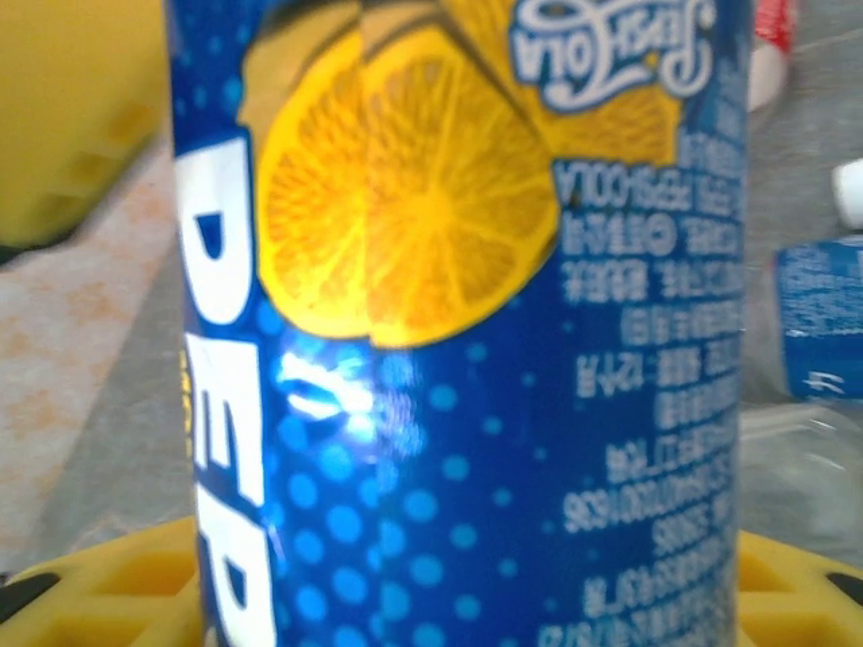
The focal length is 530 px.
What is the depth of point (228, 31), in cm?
4.8
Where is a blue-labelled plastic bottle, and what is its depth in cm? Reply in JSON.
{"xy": [459, 337], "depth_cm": 4.5}
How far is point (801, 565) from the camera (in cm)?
6.5
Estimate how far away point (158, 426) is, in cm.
51.0
